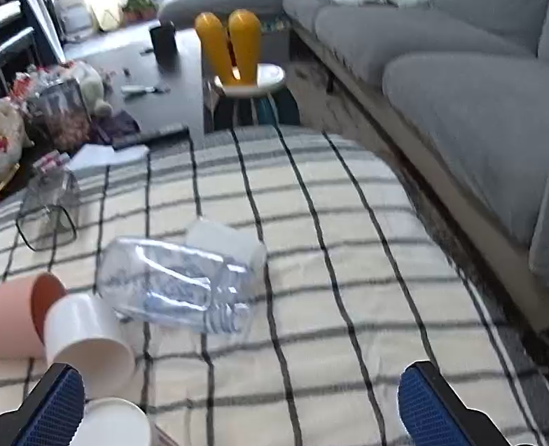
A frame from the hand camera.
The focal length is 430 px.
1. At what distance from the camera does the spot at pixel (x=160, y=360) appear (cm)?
32.7 cm
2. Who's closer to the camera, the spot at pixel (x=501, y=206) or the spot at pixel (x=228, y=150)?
The spot at pixel (x=228, y=150)
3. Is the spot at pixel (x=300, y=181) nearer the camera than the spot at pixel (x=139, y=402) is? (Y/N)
N
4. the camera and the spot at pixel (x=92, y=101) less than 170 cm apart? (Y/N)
Y
